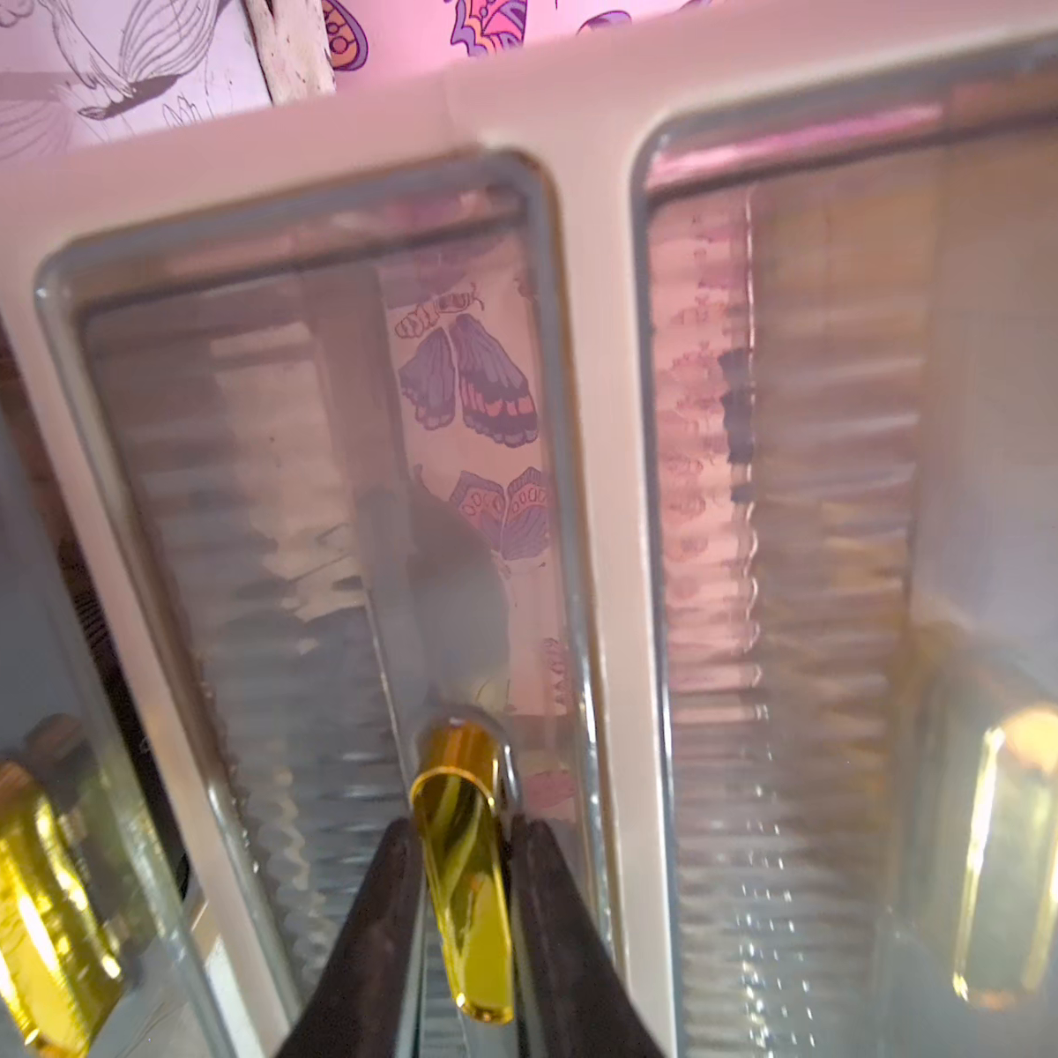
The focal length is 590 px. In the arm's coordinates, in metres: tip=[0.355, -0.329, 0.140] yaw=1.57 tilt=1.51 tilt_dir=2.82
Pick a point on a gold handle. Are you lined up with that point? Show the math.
Gold handle: at (1, 857)
Going straight down, the gripper lands at: (453, 856)
Offset right in the image ≈ -0.015 m
Offset up in the image ≈ 0.000 m
Image right, in the arm's axes = (cos(yaw), sin(yaw)) = (cos(1.57), sin(1.57)) = (0.001, 1.000)
Image up, in the arm's axes = (-sin(yaw), cos(yaw)) = (-1.000, 0.001)
Move = offset right × image right + offset up × image up = -0.015 × (0.001, 1.000) + 0.000 × (-1.000, 0.001) = (0.000, -0.015) m
New position = tip + move = (0.355, -0.329) + (0.000, -0.015) = (0.355, -0.344) m
Length of the move = √(0.000² + (-0.015)²) = 0.015 m
Lined up (within 0.02 m)? 0.015 < 0.02, so yes
